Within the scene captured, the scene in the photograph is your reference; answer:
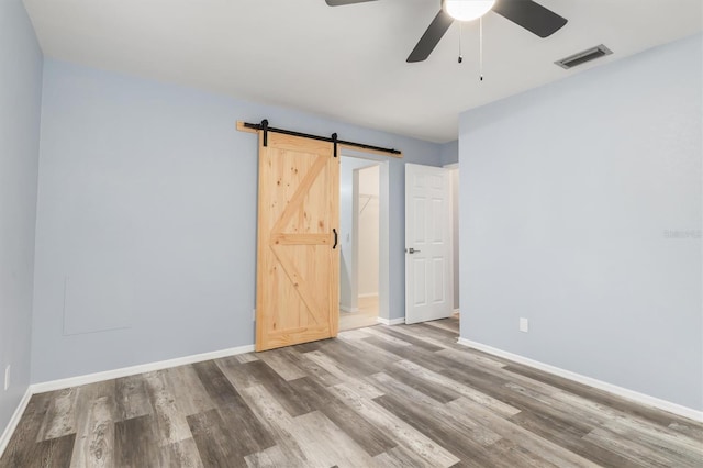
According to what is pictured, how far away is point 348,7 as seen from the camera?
2.07 meters

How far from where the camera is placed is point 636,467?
1.75 meters

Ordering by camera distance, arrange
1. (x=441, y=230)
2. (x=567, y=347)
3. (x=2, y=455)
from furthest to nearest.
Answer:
(x=441, y=230), (x=567, y=347), (x=2, y=455)

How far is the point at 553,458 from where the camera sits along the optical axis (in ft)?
5.93

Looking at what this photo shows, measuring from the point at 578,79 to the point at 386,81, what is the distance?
5.26 feet

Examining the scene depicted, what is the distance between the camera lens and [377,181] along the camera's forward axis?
685 centimetres

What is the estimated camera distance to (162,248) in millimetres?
3059

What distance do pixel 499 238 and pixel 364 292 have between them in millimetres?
3744

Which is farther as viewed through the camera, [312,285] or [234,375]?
[312,285]

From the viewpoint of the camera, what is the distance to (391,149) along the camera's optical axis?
4555mm

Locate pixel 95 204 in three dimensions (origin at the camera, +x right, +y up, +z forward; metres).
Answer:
(-2.08, 0.24, 2.79)

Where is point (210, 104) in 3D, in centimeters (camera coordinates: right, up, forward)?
(-137, 125, 333)

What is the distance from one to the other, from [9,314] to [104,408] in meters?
0.85

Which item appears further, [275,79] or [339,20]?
[275,79]

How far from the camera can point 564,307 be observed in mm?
2934

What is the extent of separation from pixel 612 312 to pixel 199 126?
387cm

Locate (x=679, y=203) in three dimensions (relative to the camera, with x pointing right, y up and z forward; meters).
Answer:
(2.24, 0.21, 2.35)

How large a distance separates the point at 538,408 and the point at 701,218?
5.42ft

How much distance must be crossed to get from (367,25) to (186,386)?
2.93 metres

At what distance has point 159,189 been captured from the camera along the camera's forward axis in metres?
3.06

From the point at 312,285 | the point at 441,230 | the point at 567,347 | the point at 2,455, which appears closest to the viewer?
the point at 2,455

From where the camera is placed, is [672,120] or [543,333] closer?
[672,120]

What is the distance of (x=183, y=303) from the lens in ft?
10.3
